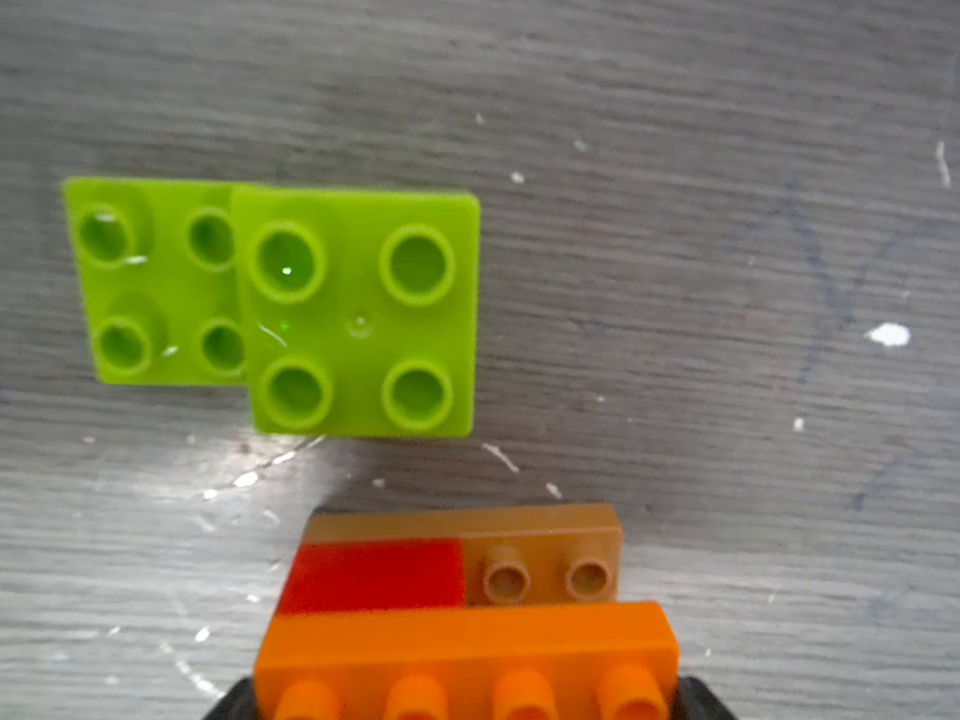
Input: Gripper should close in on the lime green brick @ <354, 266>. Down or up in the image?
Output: Up.
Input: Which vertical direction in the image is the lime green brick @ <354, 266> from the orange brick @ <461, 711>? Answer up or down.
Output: Up.
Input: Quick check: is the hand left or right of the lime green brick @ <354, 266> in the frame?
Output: Right.
